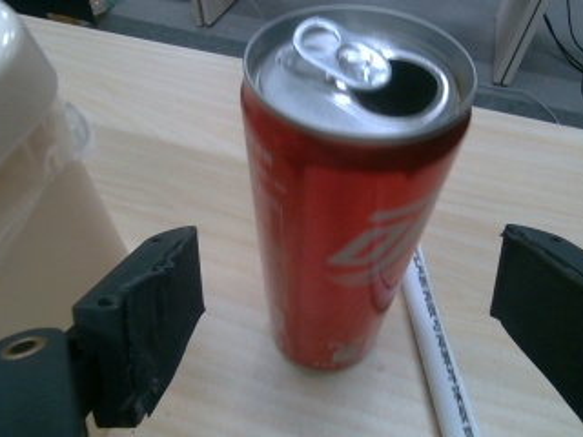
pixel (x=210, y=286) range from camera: 22.0 cm.
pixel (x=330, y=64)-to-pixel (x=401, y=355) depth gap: 10.5 cm.
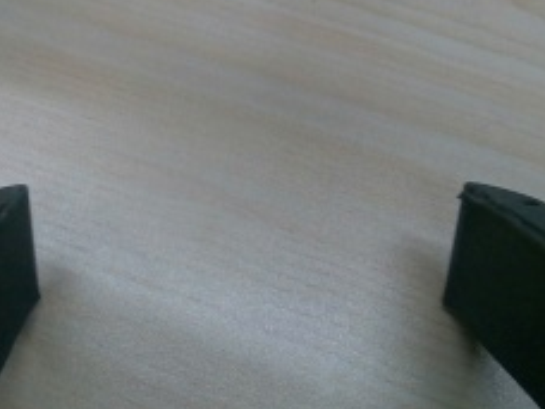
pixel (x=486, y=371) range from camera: 10.6 cm.
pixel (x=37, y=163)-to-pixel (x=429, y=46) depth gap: 2.9 cm.
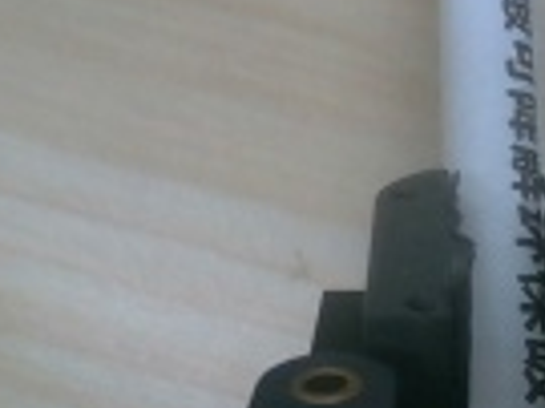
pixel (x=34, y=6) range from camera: 18.0 cm.
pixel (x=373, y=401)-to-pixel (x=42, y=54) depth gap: 10.8 cm.
